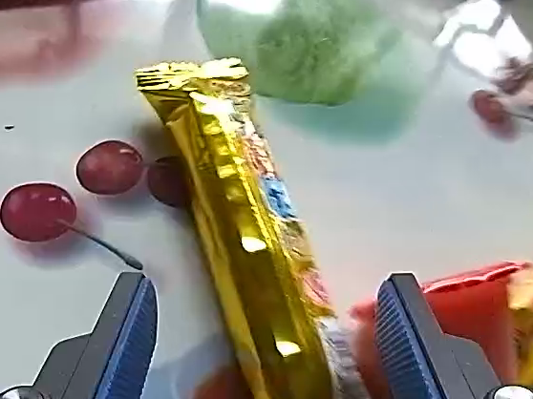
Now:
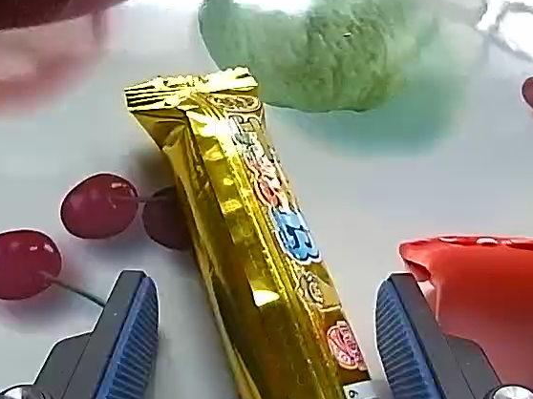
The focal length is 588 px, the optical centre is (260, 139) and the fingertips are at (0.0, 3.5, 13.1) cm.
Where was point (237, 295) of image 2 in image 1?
[228, 243]
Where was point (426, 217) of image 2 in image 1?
[384, 200]
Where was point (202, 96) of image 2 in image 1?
[202, 81]
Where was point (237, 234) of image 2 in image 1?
[231, 194]
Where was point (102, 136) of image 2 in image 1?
[111, 108]
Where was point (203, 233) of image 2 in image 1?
[201, 193]
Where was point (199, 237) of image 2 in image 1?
[197, 196]
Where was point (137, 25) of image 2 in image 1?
[142, 14]
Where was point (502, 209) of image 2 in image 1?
[449, 201]
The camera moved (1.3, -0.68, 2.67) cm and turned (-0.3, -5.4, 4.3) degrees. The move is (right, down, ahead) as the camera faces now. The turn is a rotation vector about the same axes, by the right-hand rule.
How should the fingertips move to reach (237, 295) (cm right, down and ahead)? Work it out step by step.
Same point in image 1: (228, 243)
Lens distortion: small
Corrected for the turn = (228, 243) rotated by (0.3, 5.4, -4.3) degrees = (291, 240)
Disparity in y = 240 - 295 = -55 px
Pixels from centre = 240 - 139 = 101 px
Depth = (focal length × move down - pixels from centre × move ahead) / disparity = (588 × (-0.68) - 101 × 2.67) / (-55) = (-399.84 - 269.67) / (-55) = -669.51 / (-55) = 12.2 cm
Right of the camera = (x - centre x) × depth / focal length = (237 - 260) × 12.2 / 588 = -0.5 cm
Down from the camera = (y - centre y) × depth / focal length = (295 - 139) × 12.2 / 588 = 3.2 cm
Offset = (right, down, depth) - fingertips = (-0.5, 3.2, 12.2) - (0.0, 3.5, 13.1) = (-0.5, -0.3, -0.9) cm
Between the fingers? yes
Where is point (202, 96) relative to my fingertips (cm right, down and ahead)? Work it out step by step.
Same point in image 1: (202, 81)
Lens distortion: small
Corrected for the turn = (202, 81) rotated by (0.3, 5.4, -4.3) degrees = (253, 81)
Disparity in x = 253 - 202 = 51 px
Pixels from centre = 253 - 260 = -7 px
Depth = (focal length × move right - pixels from centre × move ahead) / disparity = (588 × 1.3 - (-7) × 2.67) / 51 = (764.4 - (-18.69)) / 51 = 783.09 / 51 = 15.4 cm
Right of the camera = (x - centre x) × depth / focal length = (202 - 260) × 15.4 / 588 = -1.5 cm
Down from the camera = (y - centre y) × depth / focal length = (96 - 139) × 15.4 / 588 = -1.1 cm
Offset = (right, down, depth) - fingertips = (-1.5, -1.1, 15.4) - (0.0, 3.5, 13.1) = (-1.5, -4.6, 2.3) cm
Between the fingers? no
